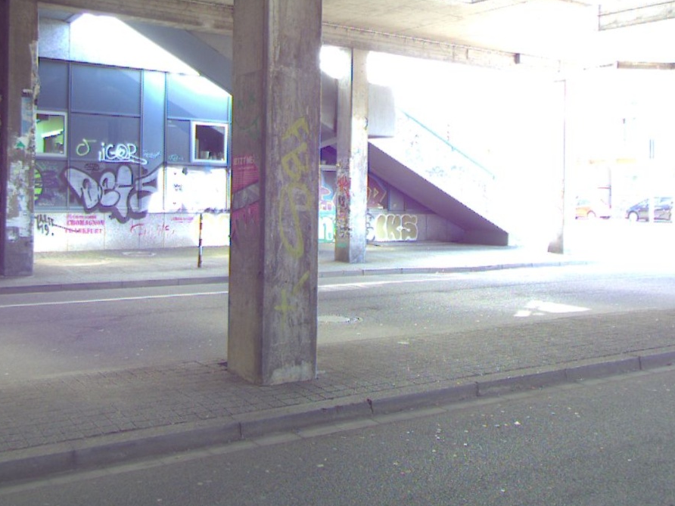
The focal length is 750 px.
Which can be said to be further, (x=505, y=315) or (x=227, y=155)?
(x=505, y=315)

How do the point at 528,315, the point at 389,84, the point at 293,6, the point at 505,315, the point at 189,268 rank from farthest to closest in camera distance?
the point at 389,84, the point at 189,268, the point at 505,315, the point at 528,315, the point at 293,6

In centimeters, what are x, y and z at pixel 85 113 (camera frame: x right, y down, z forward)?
(-563, -299, 1593)

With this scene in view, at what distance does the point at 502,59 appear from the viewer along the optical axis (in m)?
18.7

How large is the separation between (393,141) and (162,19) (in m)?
7.39

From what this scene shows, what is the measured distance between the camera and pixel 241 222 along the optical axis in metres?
5.31

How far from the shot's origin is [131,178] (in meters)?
16.8

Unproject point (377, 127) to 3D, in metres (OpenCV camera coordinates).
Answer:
(0.88, -2.78, 17.13)

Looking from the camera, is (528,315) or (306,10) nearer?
(306,10)

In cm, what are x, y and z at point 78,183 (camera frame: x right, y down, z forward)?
(-575, -147, 1596)

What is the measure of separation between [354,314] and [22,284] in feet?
17.6

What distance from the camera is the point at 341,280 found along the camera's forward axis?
12.5m

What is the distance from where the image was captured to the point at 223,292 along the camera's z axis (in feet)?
18.3

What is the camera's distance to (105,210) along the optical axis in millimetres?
16463

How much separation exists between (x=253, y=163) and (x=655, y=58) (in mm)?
17679

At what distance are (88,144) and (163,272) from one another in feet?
17.5

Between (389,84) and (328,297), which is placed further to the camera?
(389,84)

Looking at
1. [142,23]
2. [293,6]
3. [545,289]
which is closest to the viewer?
[293,6]

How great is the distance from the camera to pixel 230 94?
5380mm

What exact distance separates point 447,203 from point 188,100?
8.05 metres

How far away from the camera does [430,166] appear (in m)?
19.8

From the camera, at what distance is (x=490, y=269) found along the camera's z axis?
14.9 meters

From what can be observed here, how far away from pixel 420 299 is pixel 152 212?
8.89 metres
